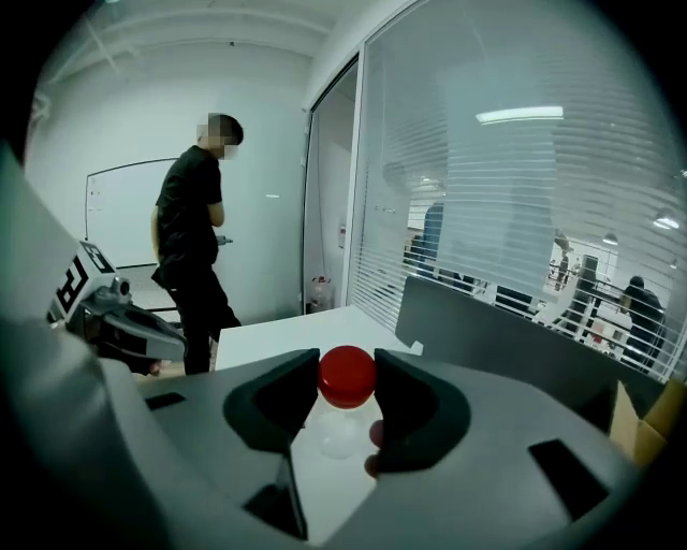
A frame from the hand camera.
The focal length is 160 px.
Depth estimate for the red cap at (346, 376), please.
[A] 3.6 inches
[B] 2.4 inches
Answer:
A
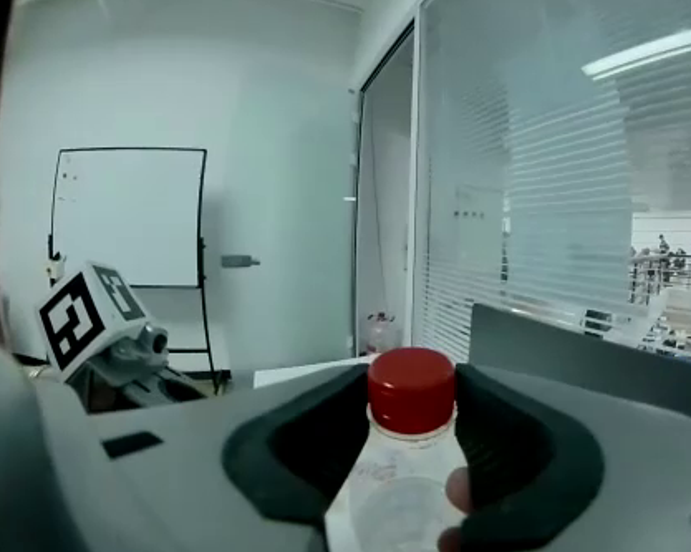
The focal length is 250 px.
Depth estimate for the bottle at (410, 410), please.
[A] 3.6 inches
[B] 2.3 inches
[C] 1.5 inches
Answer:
A
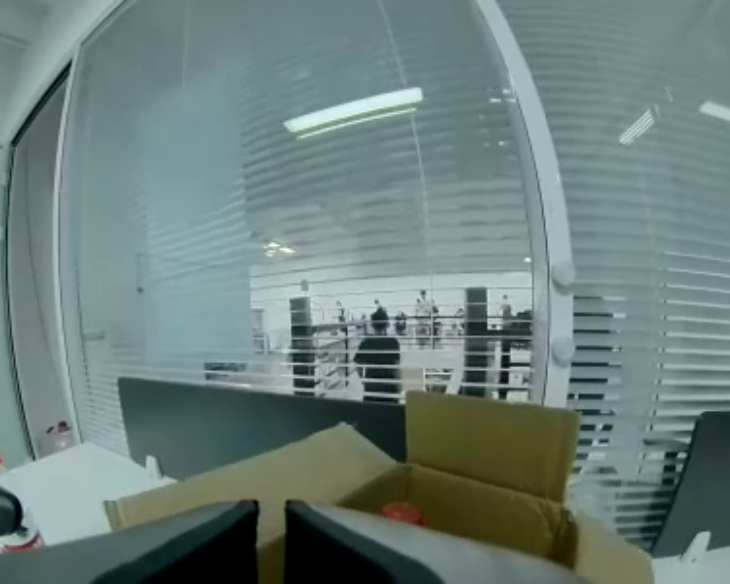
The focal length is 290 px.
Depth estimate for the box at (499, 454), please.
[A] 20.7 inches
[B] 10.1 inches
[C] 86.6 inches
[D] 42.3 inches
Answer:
B
